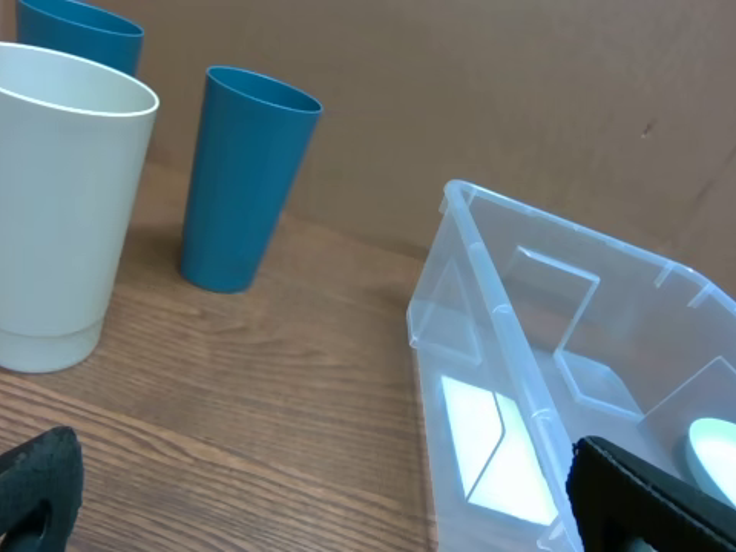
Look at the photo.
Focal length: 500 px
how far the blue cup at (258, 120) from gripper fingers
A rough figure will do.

29 cm

